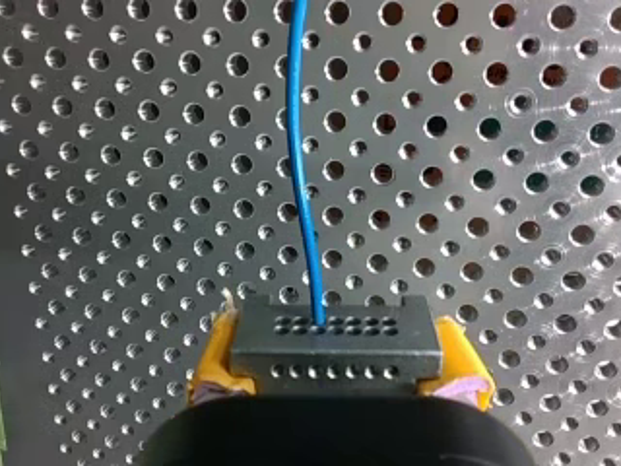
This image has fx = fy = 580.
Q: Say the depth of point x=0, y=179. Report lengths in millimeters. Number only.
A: 280
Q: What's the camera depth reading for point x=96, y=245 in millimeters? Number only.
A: 281
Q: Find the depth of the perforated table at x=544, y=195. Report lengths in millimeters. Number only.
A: 229
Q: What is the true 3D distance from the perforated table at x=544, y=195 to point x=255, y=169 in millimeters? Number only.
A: 119
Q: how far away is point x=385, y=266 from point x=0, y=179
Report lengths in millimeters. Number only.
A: 183
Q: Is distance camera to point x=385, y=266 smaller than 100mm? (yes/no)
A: no
